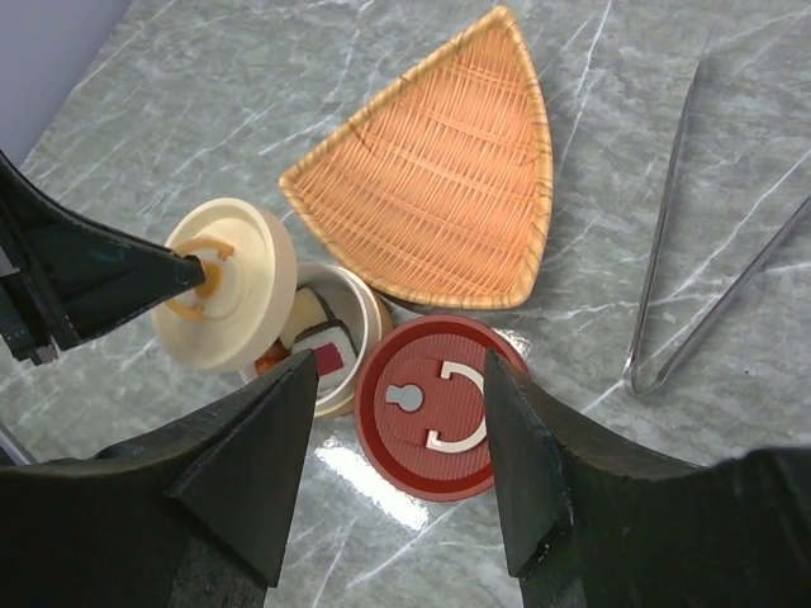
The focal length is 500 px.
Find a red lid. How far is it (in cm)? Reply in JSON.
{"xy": [418, 395], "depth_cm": 31.5}
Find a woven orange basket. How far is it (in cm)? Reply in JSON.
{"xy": [426, 195], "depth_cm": 41.5}
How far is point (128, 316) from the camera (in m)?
0.283
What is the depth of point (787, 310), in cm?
32.4
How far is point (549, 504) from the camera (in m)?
0.072
